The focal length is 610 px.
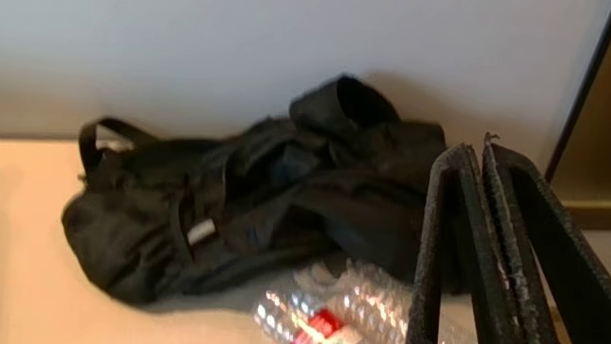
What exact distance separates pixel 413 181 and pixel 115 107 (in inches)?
16.28

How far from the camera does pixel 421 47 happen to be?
0.670 m

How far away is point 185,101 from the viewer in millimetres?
798

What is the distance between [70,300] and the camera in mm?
746

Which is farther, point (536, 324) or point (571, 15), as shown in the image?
point (571, 15)

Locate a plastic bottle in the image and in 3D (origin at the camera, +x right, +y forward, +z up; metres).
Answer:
(332, 336), at (0.029, 0.613, -0.166)

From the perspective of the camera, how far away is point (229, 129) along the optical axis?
0.839 meters

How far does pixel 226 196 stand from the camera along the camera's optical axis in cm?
69.3

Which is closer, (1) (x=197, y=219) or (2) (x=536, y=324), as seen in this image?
(2) (x=536, y=324)

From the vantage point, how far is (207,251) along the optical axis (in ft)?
2.156

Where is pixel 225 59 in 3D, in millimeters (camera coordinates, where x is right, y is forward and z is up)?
(-88, 726, 128)

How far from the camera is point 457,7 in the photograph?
0.617 metres

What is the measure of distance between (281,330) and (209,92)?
12.11 inches

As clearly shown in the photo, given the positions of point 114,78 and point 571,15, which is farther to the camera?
point 114,78

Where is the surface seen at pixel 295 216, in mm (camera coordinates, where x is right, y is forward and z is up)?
(-8, 617, -44)

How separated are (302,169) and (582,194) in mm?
538

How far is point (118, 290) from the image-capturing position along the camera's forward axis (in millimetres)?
693

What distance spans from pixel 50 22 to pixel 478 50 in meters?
0.467
